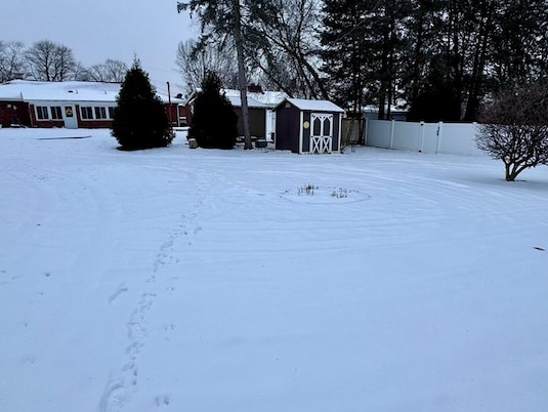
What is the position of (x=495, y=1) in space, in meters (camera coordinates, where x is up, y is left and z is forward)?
(10.40, -11.29, 18.33)

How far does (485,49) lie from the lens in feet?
61.9

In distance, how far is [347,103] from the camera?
2104 centimetres

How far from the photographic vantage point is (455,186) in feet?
25.9

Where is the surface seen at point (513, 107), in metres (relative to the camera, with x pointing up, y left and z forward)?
(2.16, -5.24, 7.75)

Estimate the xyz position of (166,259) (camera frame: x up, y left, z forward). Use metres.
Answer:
(-0.54, 1.07, 3.70)

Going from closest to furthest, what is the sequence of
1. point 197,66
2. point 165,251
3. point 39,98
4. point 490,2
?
1. point 165,251
2. point 490,2
3. point 39,98
4. point 197,66

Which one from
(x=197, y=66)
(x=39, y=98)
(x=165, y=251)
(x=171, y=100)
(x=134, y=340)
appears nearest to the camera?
(x=134, y=340)

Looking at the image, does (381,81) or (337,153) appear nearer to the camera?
(337,153)

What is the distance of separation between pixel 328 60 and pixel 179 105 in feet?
54.5

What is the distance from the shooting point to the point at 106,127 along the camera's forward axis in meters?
28.2

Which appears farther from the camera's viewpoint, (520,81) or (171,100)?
(171,100)

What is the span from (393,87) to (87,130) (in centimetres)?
2000

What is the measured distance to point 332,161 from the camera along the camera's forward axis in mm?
12948

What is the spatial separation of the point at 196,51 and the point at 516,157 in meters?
12.9

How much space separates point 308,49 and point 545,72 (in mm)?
11802

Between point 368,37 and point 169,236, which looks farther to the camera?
point 368,37

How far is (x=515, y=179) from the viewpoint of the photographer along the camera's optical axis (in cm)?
876

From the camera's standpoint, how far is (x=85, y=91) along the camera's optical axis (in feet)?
97.4

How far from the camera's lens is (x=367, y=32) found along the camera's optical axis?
18.5 meters

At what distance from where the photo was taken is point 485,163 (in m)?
12.7

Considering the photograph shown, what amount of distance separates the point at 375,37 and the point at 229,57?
7.52 metres

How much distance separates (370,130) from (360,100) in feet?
6.24
